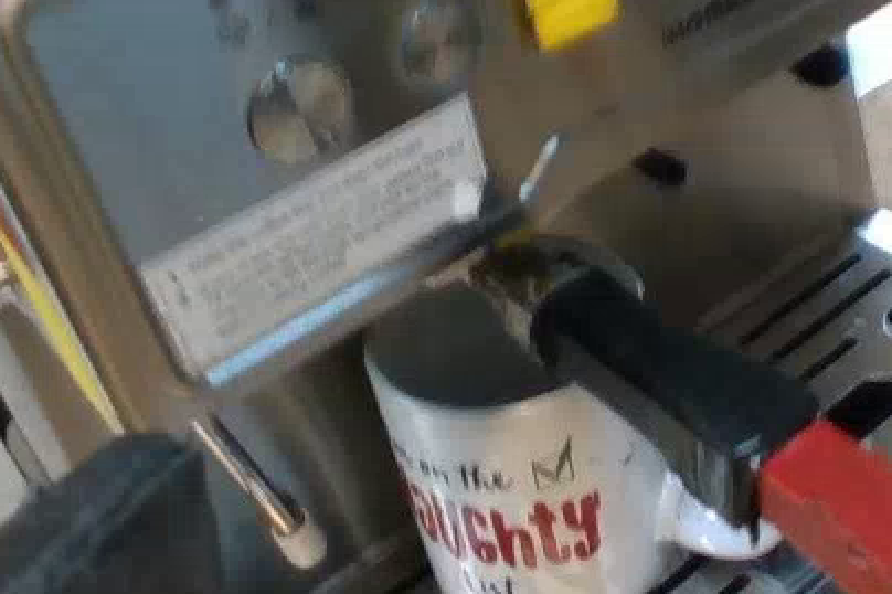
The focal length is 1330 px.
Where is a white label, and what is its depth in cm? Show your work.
Position in the image: (299, 246)
Endpoints: (165, 322), (482, 152)
Apparent size = √((482 − 165)² + (322 − 152)²) = 360 px
Physical size ≈ 6.9 cm
Distance = focal length × physical size ÷ apparent size = 1330 × 6.9 ÷ 360 = 25.5 cm
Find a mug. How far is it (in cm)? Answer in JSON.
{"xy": [555, 515], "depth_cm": 37.6}
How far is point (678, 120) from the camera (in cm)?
30.9
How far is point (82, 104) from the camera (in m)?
0.21
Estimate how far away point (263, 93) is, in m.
0.23
